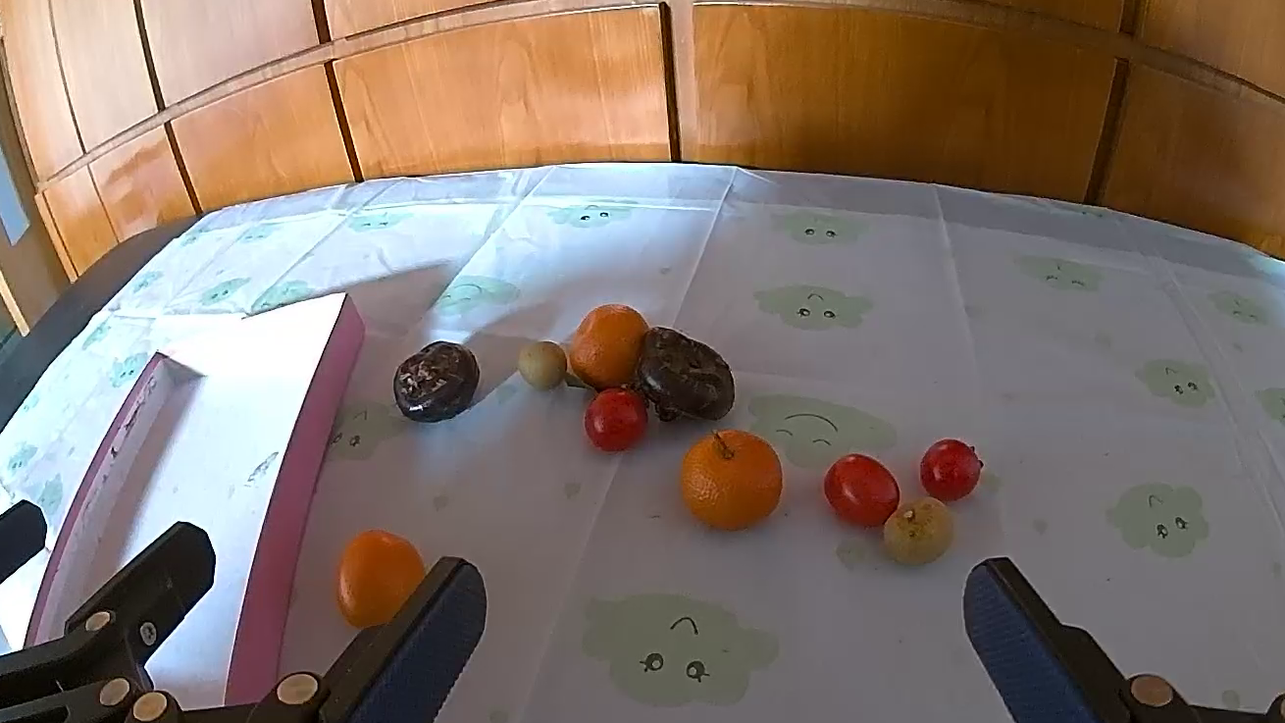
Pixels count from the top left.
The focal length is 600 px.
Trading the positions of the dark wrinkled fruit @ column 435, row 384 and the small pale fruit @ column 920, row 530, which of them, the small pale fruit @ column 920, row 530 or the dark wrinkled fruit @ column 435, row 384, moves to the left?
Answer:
the small pale fruit
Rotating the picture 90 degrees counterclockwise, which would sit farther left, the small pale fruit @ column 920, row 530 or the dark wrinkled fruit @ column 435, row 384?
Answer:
the dark wrinkled fruit
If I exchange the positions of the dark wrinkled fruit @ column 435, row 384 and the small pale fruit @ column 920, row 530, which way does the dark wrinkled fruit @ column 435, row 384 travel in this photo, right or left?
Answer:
right
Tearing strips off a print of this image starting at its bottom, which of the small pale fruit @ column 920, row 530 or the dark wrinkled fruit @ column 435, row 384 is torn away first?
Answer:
the small pale fruit
